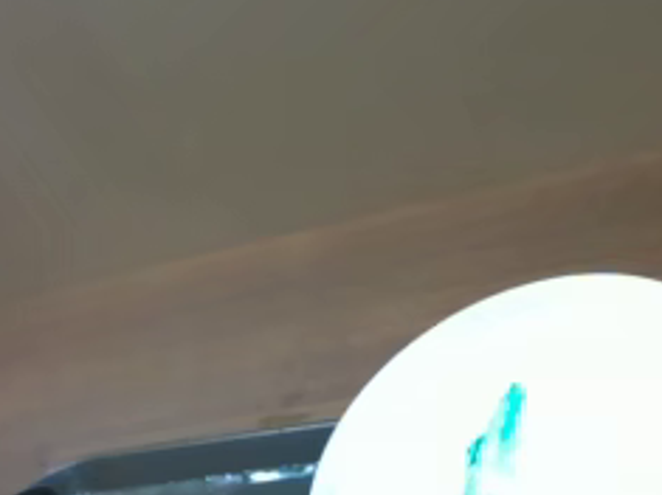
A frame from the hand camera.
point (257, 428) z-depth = 510 millimetres.
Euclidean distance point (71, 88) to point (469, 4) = 326 millimetres.
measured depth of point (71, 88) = 747 millimetres.
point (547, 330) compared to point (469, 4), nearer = Point (547, 330).
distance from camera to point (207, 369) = 599 millimetres.
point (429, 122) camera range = 647 millimetres.
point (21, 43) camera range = 741 millimetres.
